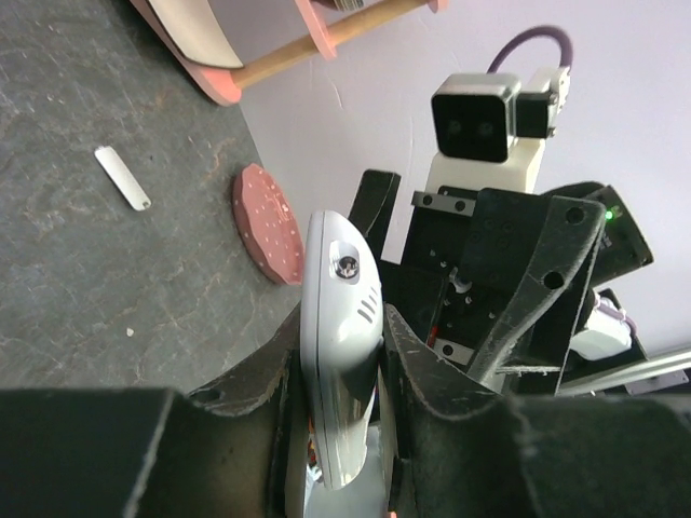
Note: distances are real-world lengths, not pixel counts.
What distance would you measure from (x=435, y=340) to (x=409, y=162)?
1.891ft

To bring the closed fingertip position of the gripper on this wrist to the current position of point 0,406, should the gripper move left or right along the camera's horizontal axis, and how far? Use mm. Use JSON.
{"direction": "left", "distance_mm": 26}

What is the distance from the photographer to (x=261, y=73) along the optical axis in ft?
2.15

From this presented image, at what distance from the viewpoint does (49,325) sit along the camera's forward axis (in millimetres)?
265

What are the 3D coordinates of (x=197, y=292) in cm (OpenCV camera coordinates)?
(-15.9, 3.4, 43.2)

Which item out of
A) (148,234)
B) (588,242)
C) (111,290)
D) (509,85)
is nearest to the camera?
(588,242)

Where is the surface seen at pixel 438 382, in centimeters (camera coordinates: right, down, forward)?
(1.7, 2.4, 8.2)

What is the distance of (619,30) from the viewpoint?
0.67 metres

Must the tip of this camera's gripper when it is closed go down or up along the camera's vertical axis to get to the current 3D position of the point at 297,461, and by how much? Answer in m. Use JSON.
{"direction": "down", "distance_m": 0.027}

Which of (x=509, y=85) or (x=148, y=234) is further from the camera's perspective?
(x=148, y=234)

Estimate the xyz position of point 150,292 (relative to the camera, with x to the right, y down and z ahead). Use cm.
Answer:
(-17.5, 2.9, 36.5)

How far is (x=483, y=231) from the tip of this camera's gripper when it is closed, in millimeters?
103

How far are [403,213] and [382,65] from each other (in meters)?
0.26

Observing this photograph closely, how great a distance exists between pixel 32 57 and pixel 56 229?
0.14 metres

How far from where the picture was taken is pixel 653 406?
0.110 feet

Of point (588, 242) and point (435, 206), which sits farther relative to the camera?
point (435, 206)

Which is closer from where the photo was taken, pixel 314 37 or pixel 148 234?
pixel 148 234

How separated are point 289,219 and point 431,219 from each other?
512 mm

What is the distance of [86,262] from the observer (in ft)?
1.02

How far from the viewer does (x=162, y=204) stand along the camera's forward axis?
0.42 metres

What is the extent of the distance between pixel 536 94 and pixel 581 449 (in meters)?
0.22

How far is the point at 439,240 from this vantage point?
246 mm

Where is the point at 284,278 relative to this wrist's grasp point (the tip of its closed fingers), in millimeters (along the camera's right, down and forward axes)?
(-97, 9, 474)

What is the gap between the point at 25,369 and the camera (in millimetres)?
242

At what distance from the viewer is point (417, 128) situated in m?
0.75

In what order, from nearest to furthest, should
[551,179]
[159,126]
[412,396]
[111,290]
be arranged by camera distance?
[412,396]
[111,290]
[159,126]
[551,179]

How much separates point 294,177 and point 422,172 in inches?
9.33
